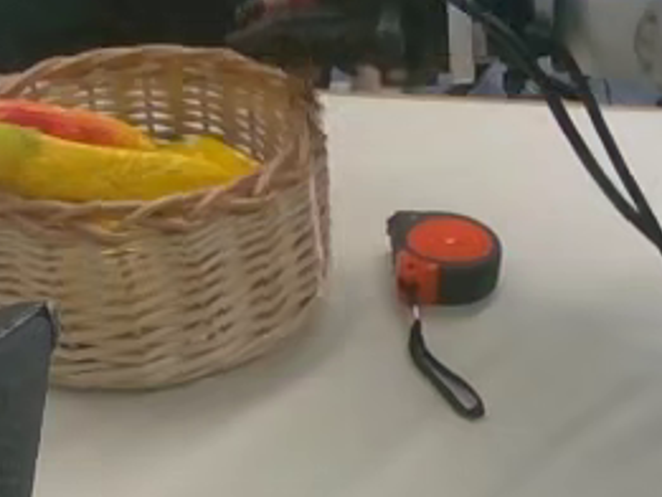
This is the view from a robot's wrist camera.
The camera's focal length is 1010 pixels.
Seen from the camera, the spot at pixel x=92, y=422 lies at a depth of 0.451 m.
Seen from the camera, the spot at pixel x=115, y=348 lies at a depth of 0.457 m.
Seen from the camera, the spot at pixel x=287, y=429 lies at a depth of 0.450 m.
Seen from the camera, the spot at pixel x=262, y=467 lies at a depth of 0.430 m.
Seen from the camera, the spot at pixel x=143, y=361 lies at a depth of 0.463 m.
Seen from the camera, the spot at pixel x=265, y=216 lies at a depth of 0.451 m.
